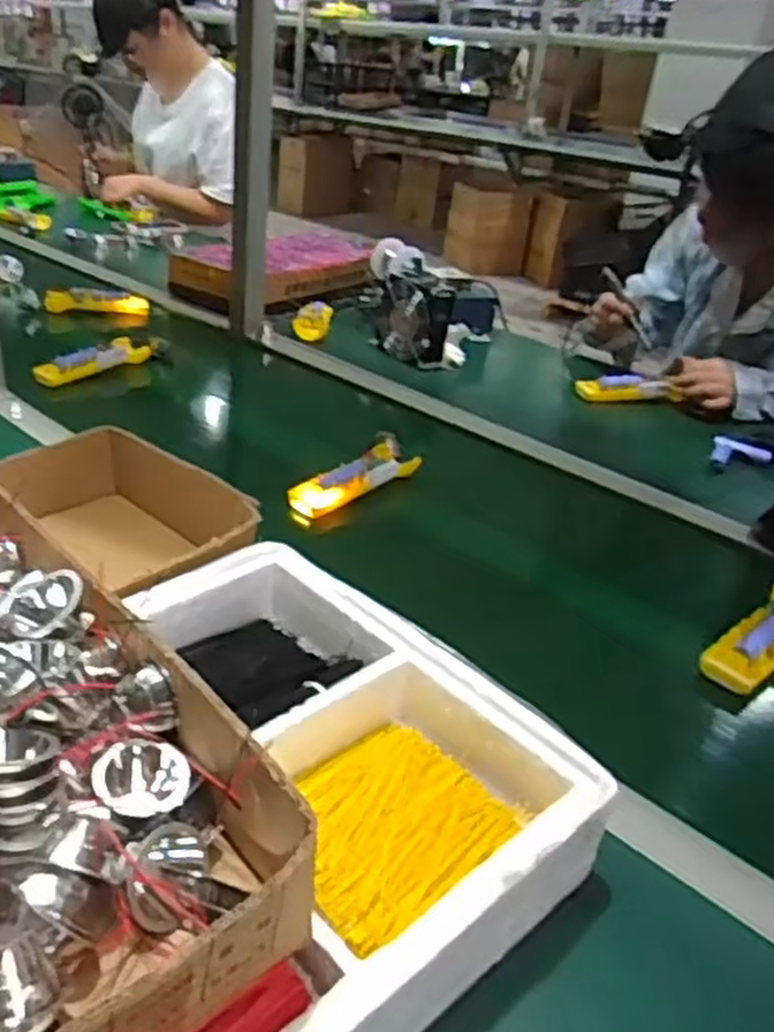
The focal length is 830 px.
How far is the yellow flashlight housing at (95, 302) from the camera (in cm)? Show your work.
Opposite edges: (41, 301), (150, 303)
Real size ~ 18.2 cm
Size in pixels = sqrt((150 - 41)**2 + (303 - 301)**2) = 109 px
Distance = focal length * real size / size in pixels = 830 * 18.2 / 109 = 138.6 cm
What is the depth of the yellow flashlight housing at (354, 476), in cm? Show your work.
Opposite edges: (294, 516), (418, 457)
Real size ~ 15.2 cm
Size in pixels = sqrt((418 - 294)**2 + (516 - 457)**2) = 137 px
Distance = focal length * real size / size in pixels = 830 * 15.2 / 137 = 92.1 cm
